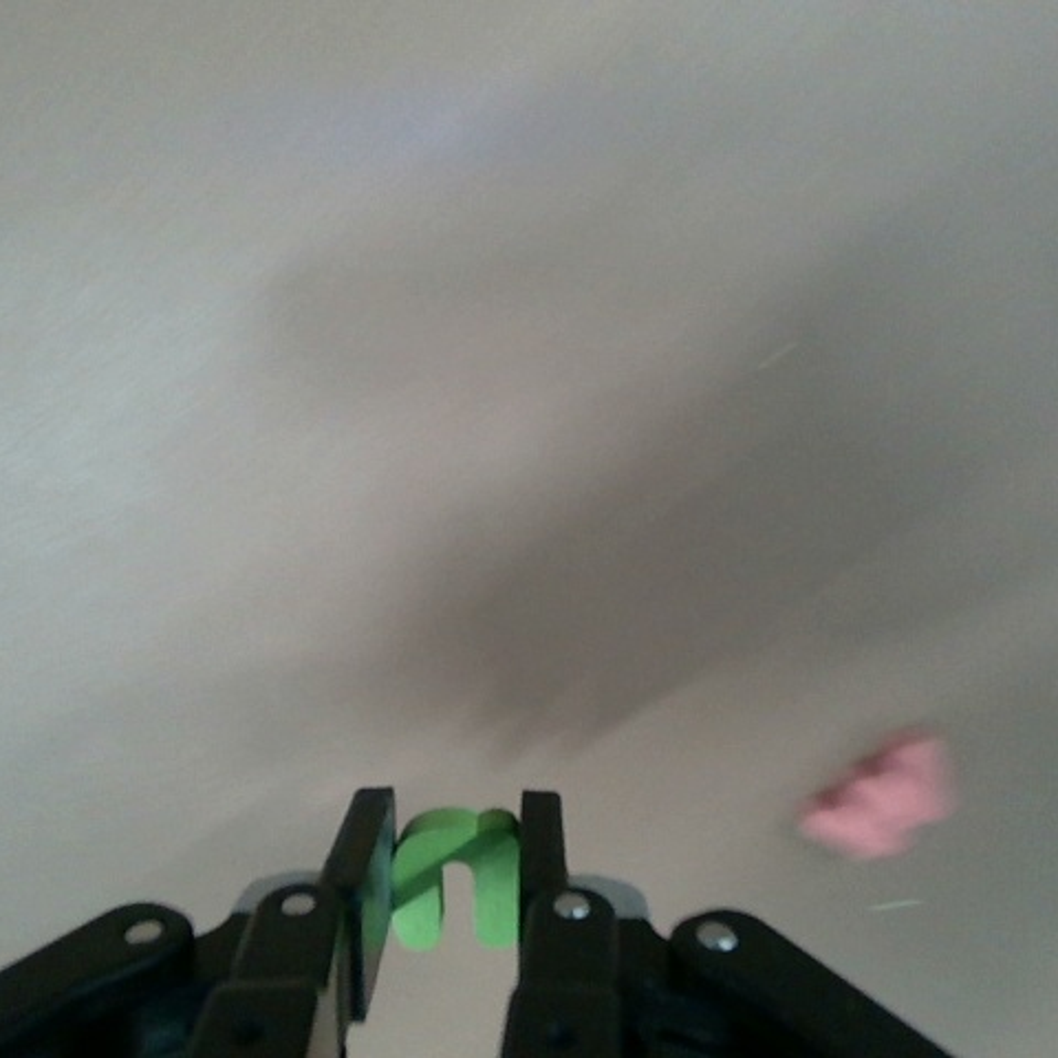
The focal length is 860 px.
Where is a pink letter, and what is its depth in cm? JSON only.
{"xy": [880, 796], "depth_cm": 22.1}
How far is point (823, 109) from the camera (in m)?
0.18
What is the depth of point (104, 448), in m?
0.19
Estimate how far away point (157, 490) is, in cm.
18.9
